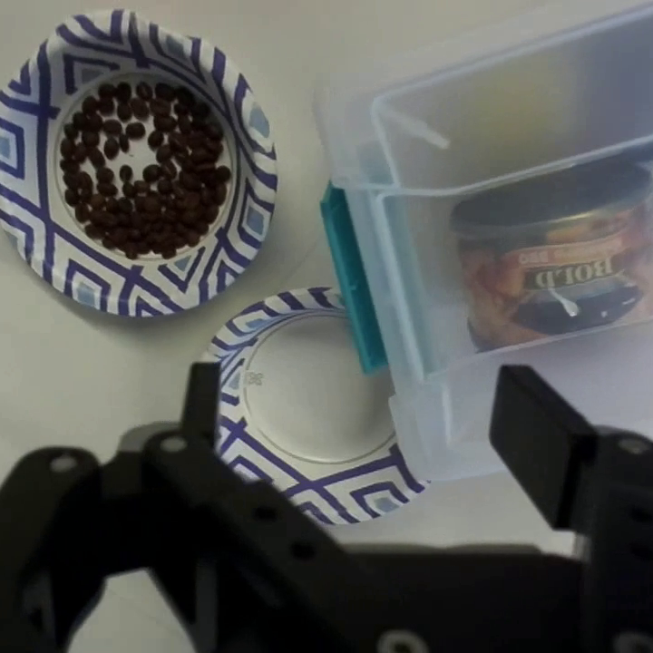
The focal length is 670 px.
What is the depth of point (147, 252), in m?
0.386
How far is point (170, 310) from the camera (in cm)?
36.4
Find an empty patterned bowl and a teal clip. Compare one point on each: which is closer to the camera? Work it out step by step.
Empty patterned bowl: pixel (319, 390), depth ≈ 40.7 cm
Teal clip: pixel (353, 277), depth ≈ 26.5 cm
Comparison: 26.5 < 40.7
Closer to the camera: teal clip
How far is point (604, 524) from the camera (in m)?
0.092
